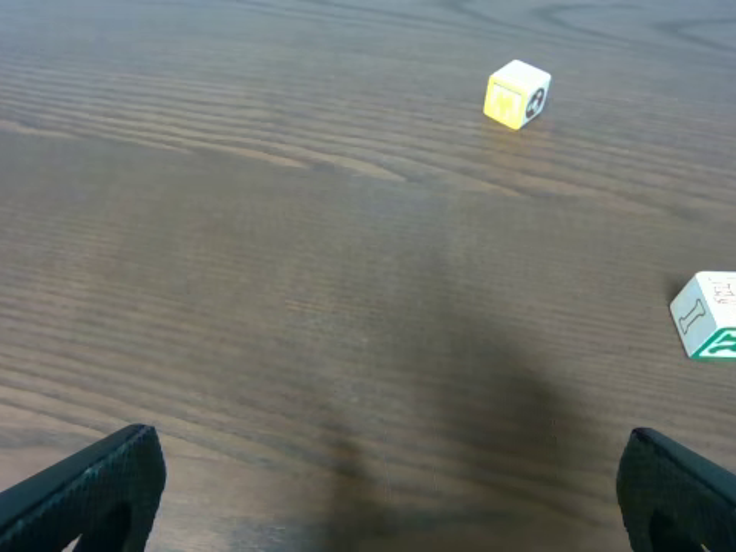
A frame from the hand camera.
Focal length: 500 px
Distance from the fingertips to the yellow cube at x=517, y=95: 11.4 inches.
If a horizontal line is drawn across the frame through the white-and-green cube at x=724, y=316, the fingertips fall below it.
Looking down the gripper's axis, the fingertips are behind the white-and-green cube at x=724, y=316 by 4.6 inches.
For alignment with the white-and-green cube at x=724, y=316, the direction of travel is right.
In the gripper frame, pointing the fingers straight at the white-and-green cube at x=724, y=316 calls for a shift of 5.8 inches right and 1.5 inches down.
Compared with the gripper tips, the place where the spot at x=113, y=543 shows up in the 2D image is lower.
